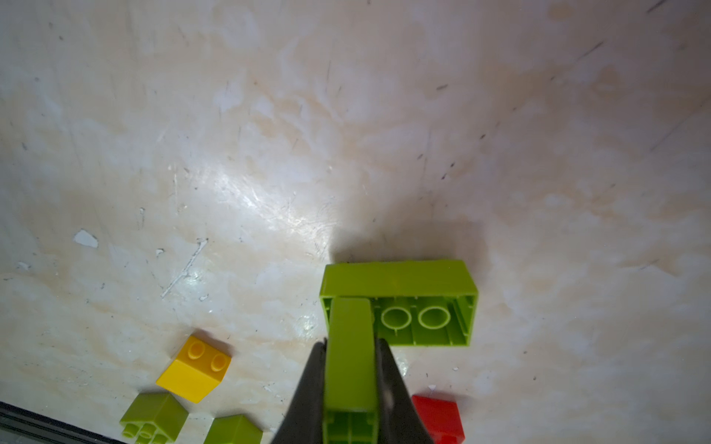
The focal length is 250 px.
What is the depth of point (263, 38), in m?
0.085
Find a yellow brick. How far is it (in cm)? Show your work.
Pixel: (193, 375)
Edges: (175, 360), (217, 385)
Span in the image = sqrt((217 - 175)^2 + (385 - 360)^2) = 49 px
Real span: about 3.0 cm
Distance from the camera = focal length * real span / span in the image = 250 * 3.0 / 49 = 15.3 cm
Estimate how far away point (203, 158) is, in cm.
10.7
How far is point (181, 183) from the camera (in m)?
0.113
